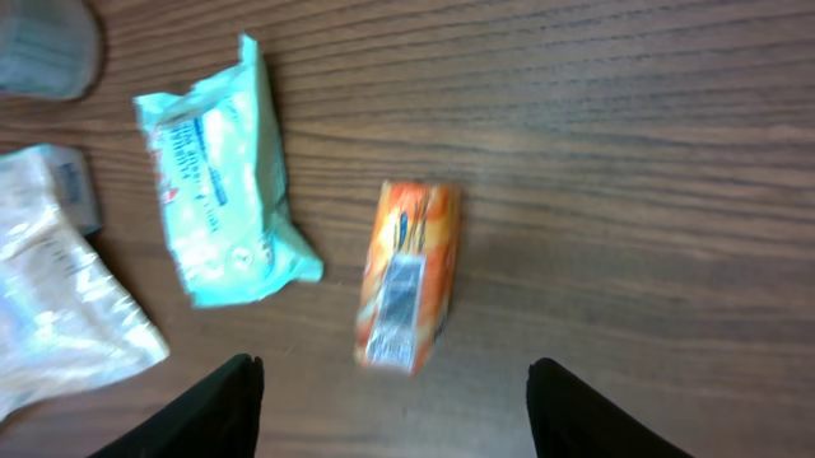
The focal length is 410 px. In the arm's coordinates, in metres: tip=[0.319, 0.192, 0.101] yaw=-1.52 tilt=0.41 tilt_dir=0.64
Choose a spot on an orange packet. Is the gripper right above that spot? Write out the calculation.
Orange packet: at (414, 239)
Where the gripper would land: (448, 297)
Offset right in the image ≈ -0.011 m
Offset up in the image ≈ 0.026 m
Image right, in the arm's axes = (cos(yaw), sin(yaw)) = (cos(-1.52), sin(-1.52)) = (0.051, -0.999)
Image up, in the arm's axes = (-sin(yaw), cos(yaw)) = (0.999, 0.051)
Move = offset right × image right + offset up × image up = -0.011 × (0.051, -0.999) + 0.026 × (0.999, 0.051) = (0.025, 0.012) m
New position = tip + move = (0.319, 0.192) + (0.025, 0.012) = (0.344, 0.204) m
Distance to move = √(0.025² + 0.012²) = 0.028 m
Lined up (within 0.02 m)? 0.028 ≥ 0.02, so no
